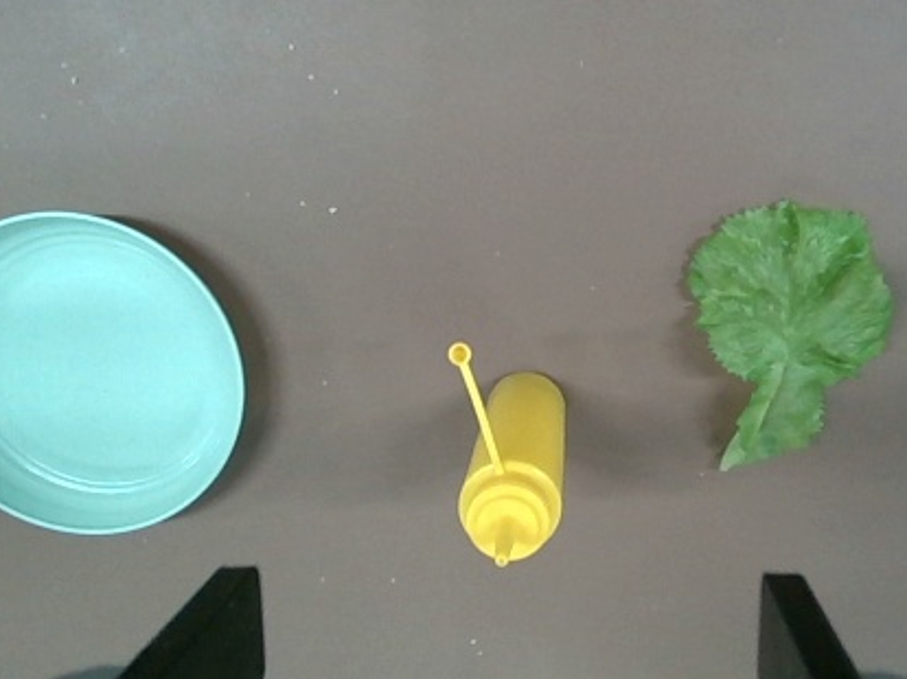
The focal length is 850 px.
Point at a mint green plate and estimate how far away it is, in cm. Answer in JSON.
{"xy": [75, 369], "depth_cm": 51.4}
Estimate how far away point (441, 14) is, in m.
0.478
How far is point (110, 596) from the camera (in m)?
0.552
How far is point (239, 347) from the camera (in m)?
0.513
